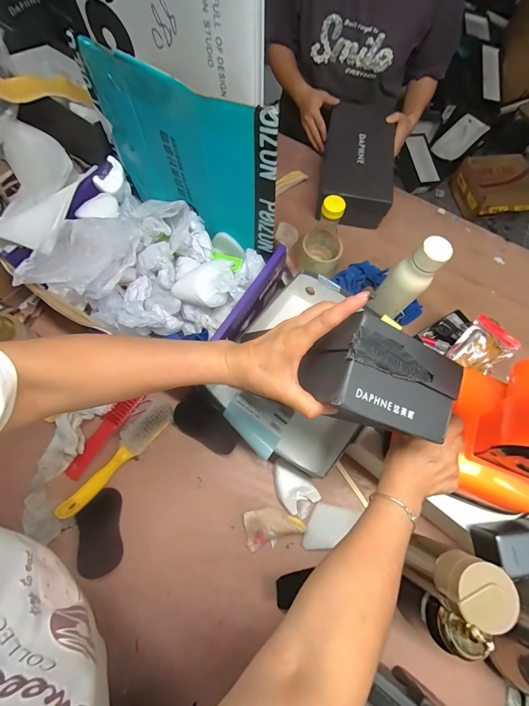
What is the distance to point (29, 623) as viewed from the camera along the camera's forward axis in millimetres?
240

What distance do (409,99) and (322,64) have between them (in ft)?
0.815

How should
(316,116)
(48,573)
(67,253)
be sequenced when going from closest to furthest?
(48,573)
(67,253)
(316,116)

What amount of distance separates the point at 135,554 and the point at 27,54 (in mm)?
919

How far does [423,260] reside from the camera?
501 millimetres

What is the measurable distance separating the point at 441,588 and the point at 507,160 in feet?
6.928

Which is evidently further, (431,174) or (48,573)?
(431,174)

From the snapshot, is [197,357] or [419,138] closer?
[197,357]

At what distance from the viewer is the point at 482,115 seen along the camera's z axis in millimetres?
1767

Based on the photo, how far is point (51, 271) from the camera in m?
0.516

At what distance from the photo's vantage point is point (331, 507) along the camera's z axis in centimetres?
55.7

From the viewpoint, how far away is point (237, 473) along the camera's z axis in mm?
576

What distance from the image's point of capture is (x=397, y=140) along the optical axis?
806 mm

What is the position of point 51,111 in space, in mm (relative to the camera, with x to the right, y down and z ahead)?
(-382, -433, 566)

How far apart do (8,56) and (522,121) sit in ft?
7.383

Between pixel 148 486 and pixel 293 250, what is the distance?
591mm

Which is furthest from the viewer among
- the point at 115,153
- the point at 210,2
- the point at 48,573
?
the point at 115,153

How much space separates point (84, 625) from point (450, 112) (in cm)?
243.6

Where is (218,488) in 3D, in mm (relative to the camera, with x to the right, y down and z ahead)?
(-83, 243, 568)

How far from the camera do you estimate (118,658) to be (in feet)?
1.580

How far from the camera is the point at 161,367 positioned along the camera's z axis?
319mm

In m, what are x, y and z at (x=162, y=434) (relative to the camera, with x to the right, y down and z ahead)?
(-0.188, 0.149, 0.581)

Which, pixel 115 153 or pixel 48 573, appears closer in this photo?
pixel 48 573
